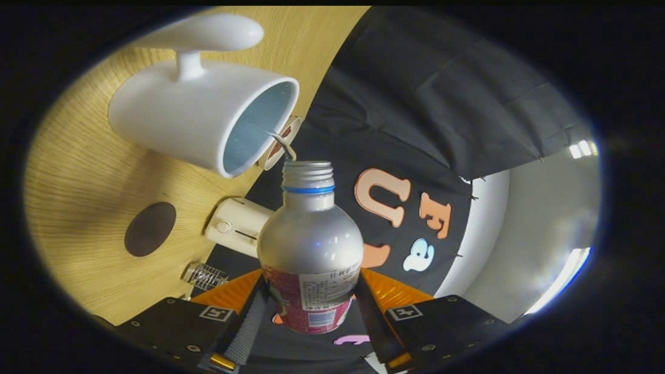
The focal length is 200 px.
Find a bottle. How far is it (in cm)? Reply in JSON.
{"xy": [310, 239], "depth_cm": 9.7}
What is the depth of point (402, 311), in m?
0.07
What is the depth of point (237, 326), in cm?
6.8
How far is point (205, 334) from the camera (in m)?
0.05
